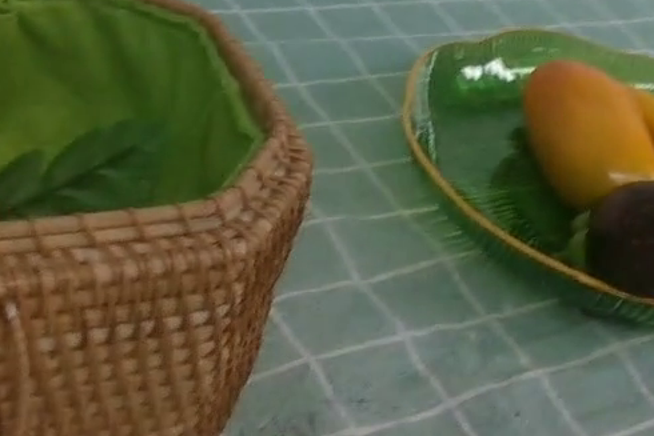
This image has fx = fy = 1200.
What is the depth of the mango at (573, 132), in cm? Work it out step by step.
Physical size ~ 6.1 cm
Edge pixels: (531, 150), (638, 107)
Size in pixels = sqrt((638 - 531)**2 + (150 - 107)**2) = 115 px
Distance = focal length * physical size / size in pixels = 1200 * 6.1 / 115 = 63.7 cm
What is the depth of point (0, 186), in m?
0.44
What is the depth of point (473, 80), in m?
0.69
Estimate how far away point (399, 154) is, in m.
0.64
